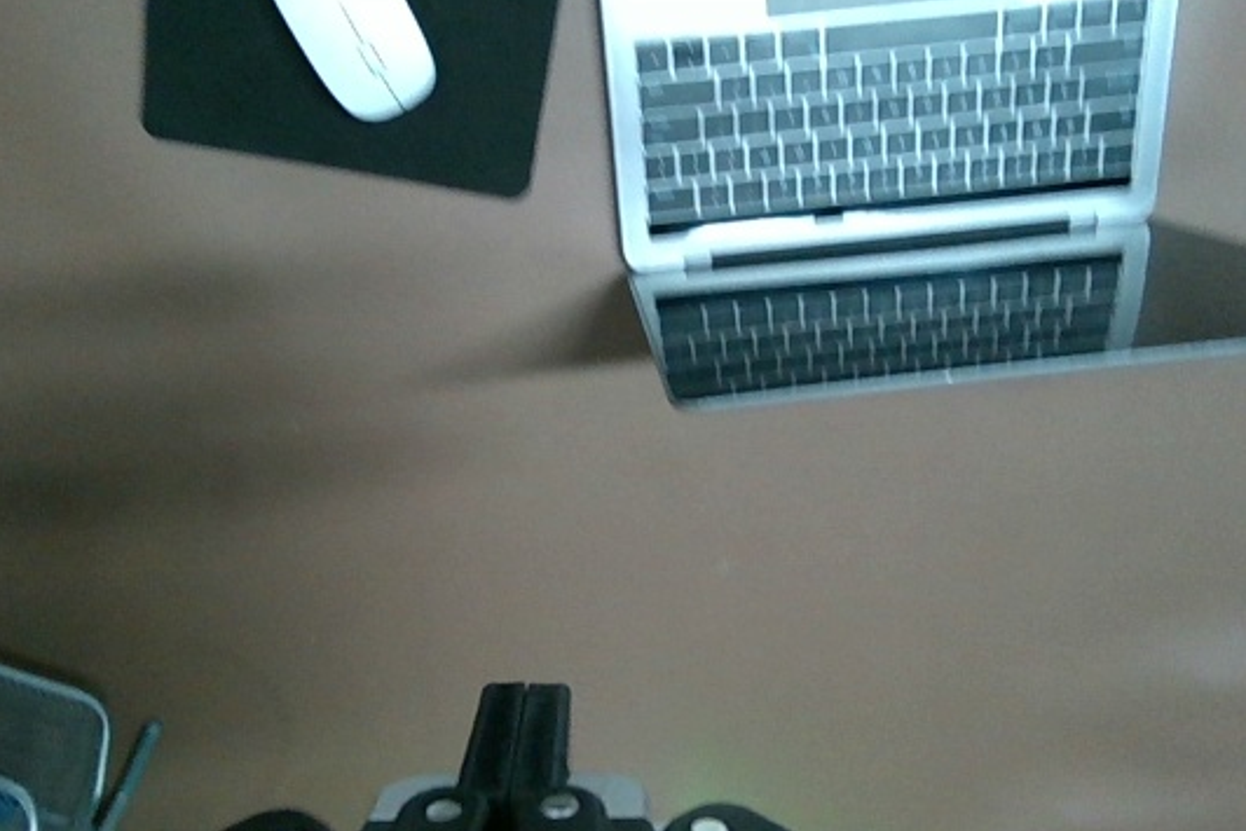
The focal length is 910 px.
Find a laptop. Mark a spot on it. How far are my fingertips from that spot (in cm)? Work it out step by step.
Where the fingertips would meet: pixel (526, 737), depth ≈ 16.4 cm
Laptop: pixel (891, 33), depth ≈ 46.8 cm
Ahead = object depth − fingertip depth = 46.8 − 16.4 = 30.4 cm
Right of the fingertips ≈ 17.0 cm
Down from the fingertips ≈ -24.9 cm
Distance = √(ahead² + right² + down²) = √(30.4² + 17.0² + (-24.9)²) = 42.8 cm
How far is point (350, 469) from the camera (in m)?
0.546
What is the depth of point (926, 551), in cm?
58.5
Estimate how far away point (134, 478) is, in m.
0.542
